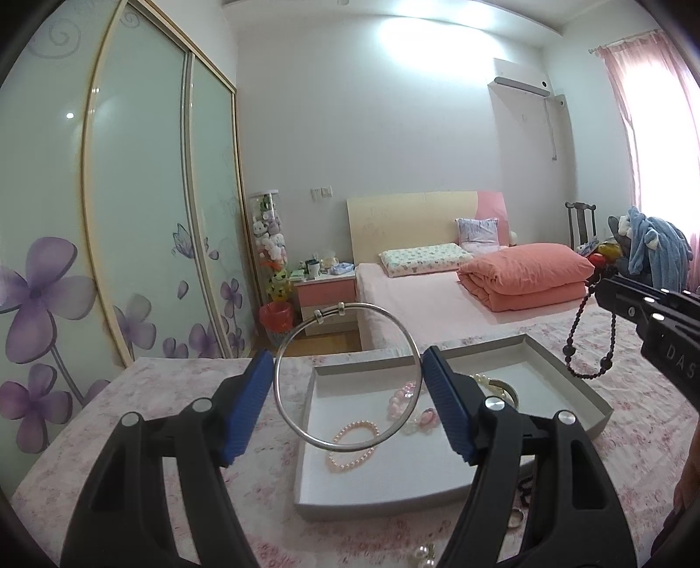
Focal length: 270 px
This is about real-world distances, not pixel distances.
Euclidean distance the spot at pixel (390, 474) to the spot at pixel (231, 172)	7.3 feet
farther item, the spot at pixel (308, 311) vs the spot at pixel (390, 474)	the spot at pixel (308, 311)
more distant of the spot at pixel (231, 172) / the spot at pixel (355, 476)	the spot at pixel (231, 172)
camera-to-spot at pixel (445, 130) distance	6.6 feet
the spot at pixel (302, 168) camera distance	6.8 feet
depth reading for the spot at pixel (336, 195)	7.1 feet
